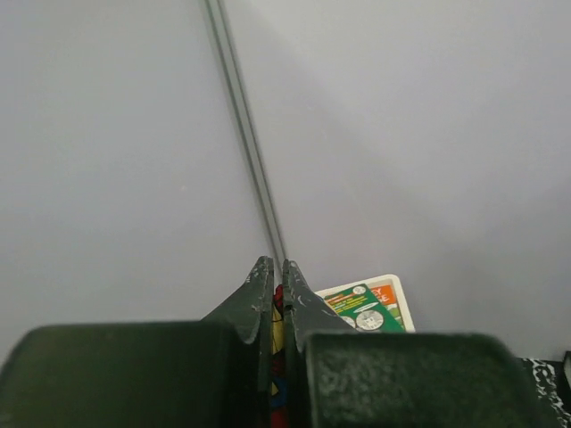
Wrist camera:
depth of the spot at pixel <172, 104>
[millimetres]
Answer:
Somewhere near 533 millimetres.
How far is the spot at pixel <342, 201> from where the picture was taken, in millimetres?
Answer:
The spot at pixel <342, 201> sits about 728 millimetres away.
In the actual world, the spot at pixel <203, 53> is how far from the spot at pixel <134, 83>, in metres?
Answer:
About 0.186 metres apart.
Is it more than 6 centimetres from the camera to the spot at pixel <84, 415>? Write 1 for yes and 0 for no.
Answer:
0
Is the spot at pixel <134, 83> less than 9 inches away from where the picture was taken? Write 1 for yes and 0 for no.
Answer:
0
